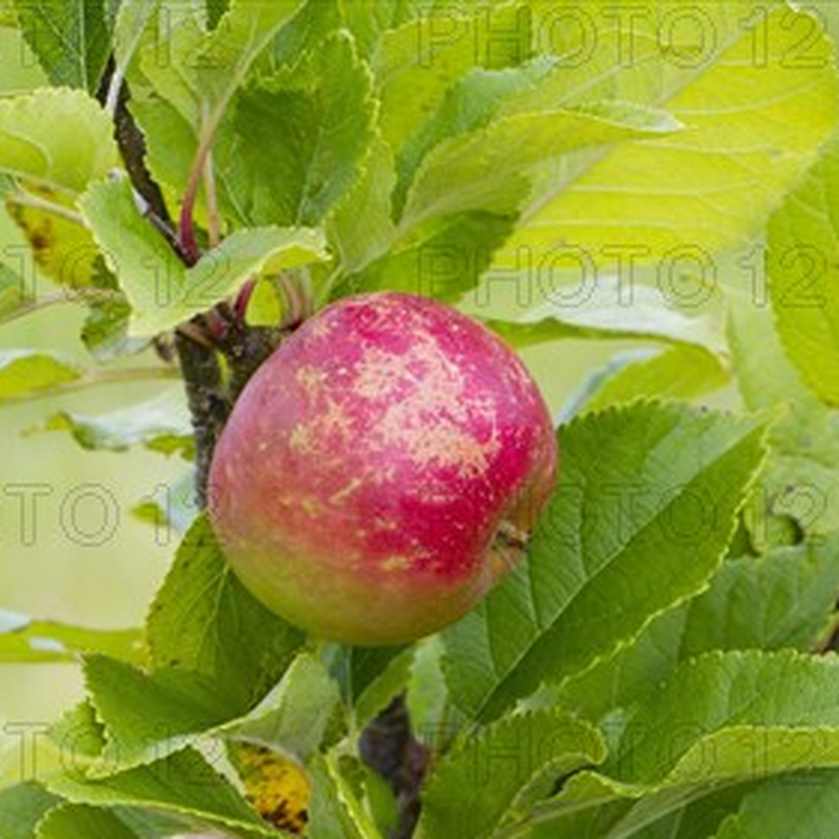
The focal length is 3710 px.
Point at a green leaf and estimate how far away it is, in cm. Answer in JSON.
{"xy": [607, 547], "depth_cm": 79.3}
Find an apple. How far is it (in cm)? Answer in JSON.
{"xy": [383, 470], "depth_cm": 72.8}
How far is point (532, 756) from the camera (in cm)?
76.9
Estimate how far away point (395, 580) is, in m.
0.736
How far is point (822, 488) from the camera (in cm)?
87.3
